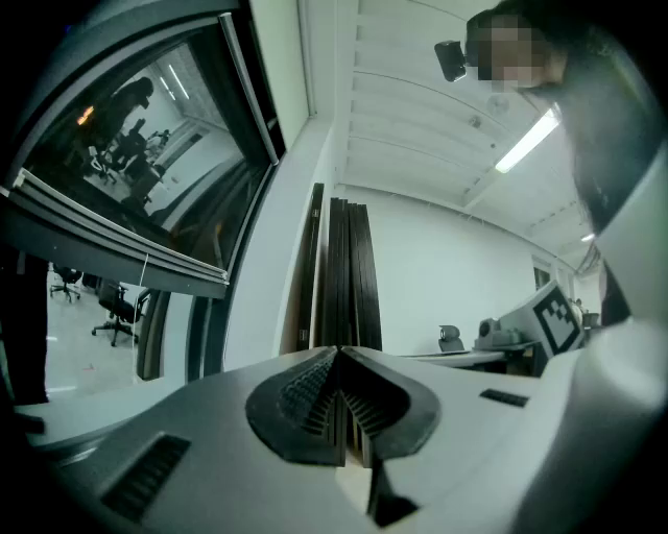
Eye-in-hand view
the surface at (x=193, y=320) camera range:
0.656 meters
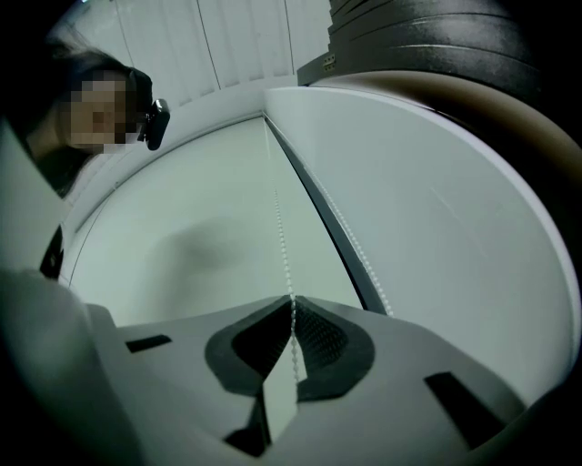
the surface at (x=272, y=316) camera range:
0.079 meters
